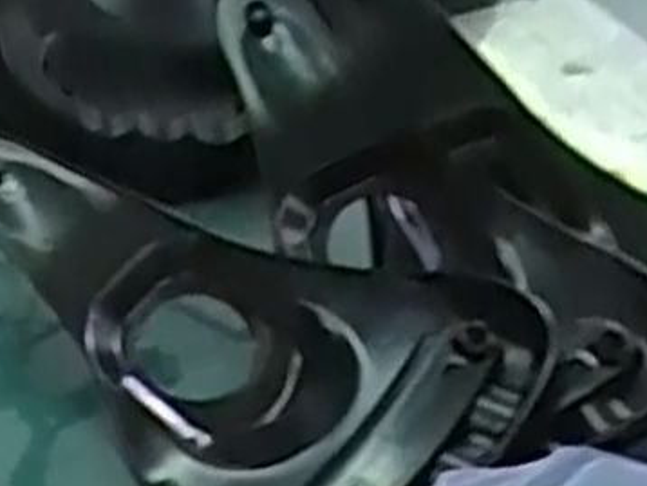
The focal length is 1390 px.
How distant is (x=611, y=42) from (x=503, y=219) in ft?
0.564

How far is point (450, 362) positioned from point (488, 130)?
0.089m

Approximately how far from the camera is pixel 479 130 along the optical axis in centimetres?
42.1

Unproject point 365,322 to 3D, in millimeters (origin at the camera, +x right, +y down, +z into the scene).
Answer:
(12, 23, 402)

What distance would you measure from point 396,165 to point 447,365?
7.9 centimetres

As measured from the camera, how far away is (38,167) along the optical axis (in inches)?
15.65

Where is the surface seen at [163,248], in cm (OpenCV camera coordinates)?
(-4.5, 0.2, 39.1)

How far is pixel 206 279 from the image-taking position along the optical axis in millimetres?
398

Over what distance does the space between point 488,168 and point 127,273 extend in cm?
10.9

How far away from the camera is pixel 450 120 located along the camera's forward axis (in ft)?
1.385

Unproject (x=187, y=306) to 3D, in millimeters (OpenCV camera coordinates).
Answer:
(-39, 18, 398)

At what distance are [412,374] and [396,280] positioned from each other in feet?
0.164

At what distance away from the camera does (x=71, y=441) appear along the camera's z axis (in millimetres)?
379

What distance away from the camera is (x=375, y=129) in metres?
0.422

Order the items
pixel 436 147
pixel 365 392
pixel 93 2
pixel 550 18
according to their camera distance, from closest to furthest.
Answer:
pixel 365 392, pixel 436 147, pixel 93 2, pixel 550 18

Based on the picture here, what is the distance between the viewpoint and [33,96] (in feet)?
1.442

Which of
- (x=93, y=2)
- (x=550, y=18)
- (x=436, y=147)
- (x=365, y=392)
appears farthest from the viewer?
(x=550, y=18)

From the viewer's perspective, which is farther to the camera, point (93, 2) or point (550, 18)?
point (550, 18)

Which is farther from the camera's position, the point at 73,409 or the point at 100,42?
the point at 100,42

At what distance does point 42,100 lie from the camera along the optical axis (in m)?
0.442

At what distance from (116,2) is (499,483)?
25.0 cm

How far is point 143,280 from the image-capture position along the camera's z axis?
0.391 meters

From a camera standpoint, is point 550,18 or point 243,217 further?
point 550,18
